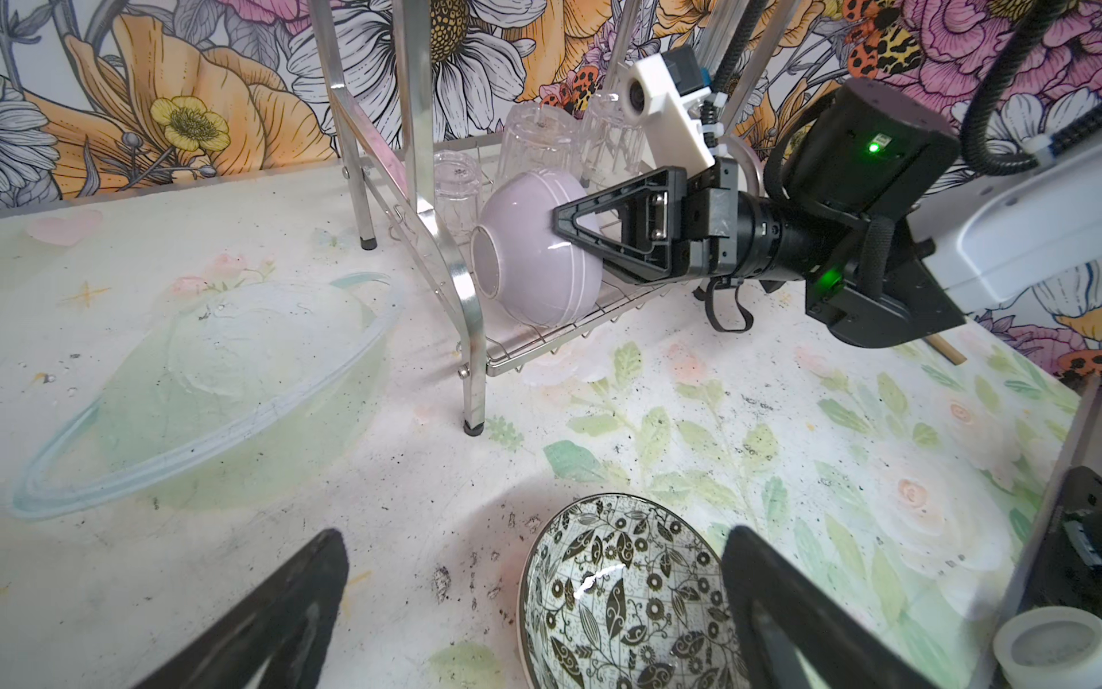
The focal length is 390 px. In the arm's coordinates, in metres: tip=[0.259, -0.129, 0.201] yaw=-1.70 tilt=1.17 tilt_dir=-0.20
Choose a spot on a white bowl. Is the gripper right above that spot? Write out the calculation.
White bowl: at (534, 271)
Where the gripper would land: (486, 632)
Offset right in the picture ≈ 0.011 m
Offset up in the picture ≈ 0.176 m
Picture right, in the arm's axes = (cos(yaw), sin(yaw)) = (cos(-1.70), sin(-1.70)) = (-0.129, -0.992)
Picture up, in the arm's axes = (-sin(yaw), cos(yaw)) = (0.992, -0.129)
Move = offset right × picture right + offset up × picture up = 0.011 × (-0.129, -0.992) + 0.176 × (0.992, -0.129) = (0.173, -0.034) m
Goal = tip + move = (0.259, -0.129) + (0.173, -0.034) = (0.432, -0.163) m
Distance to move = √(0.173² + (-0.034)²) = 0.176 m
Lined up (within 0.02 m)? 0.176 ≥ 0.02, so no
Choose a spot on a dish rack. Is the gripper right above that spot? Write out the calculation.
Dish rack: at (445, 266)
Where the gripper would land: (486, 632)
Offset right in the picture ≈ -0.042 m
Offset up in the picture ≈ 0.143 m
Picture right, in the arm's axes = (cos(yaw), sin(yaw)) = (cos(-1.70), sin(-1.70)) = (-0.129, -0.992)
Picture up, in the arm's axes = (-sin(yaw), cos(yaw)) = (0.992, -0.129)
Move = offset right × picture right + offset up × picture up = -0.042 × (-0.129, -0.992) + 0.143 × (0.992, -0.129) = (0.147, 0.023) m
Goal = tip + move = (0.259, -0.129) + (0.147, 0.023) = (0.406, -0.106) m
Distance to move = √(0.147² + 0.023²) = 0.149 m
Lined up (within 0.02 m)? 0.149 ≥ 0.02, so no
